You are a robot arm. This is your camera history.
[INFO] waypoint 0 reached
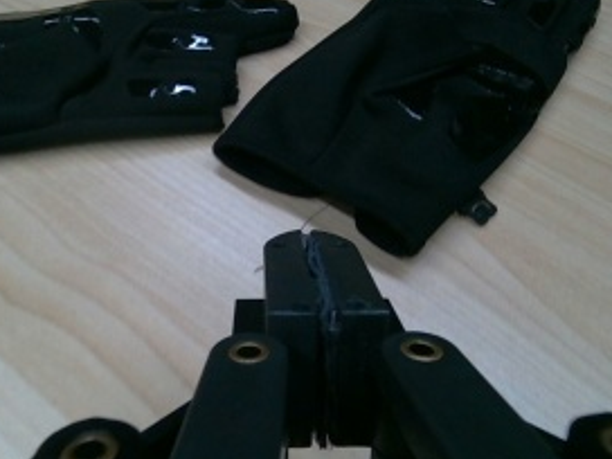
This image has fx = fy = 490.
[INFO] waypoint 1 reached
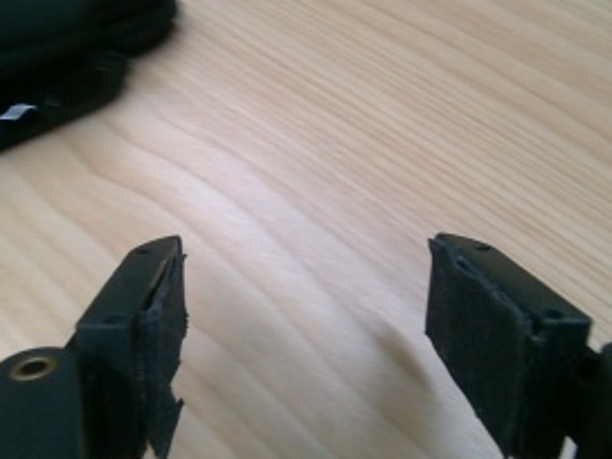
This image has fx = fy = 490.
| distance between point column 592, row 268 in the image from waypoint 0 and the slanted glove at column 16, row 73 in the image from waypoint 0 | 24 cm. |
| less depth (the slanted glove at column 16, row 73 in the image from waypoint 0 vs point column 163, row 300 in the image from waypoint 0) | Point column 163, row 300 in the image from waypoint 0. |
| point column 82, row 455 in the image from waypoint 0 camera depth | 5 cm. |
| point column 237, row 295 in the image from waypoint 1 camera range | 12 cm. |
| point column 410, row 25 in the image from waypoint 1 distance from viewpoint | 18 cm. |
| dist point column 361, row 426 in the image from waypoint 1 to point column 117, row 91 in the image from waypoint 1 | 12 cm. |
